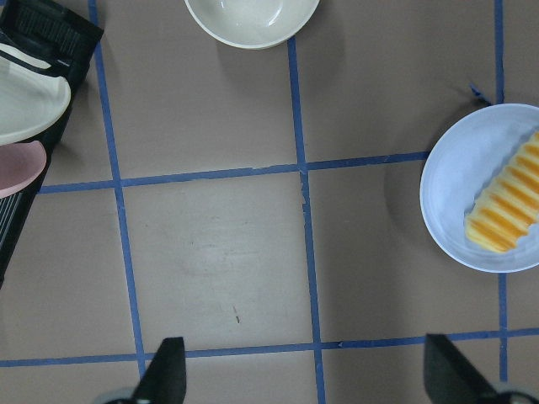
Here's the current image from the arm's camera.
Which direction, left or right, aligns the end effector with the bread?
right
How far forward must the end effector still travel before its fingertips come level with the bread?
11.3 in
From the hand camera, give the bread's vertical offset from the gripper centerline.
0.8 in up
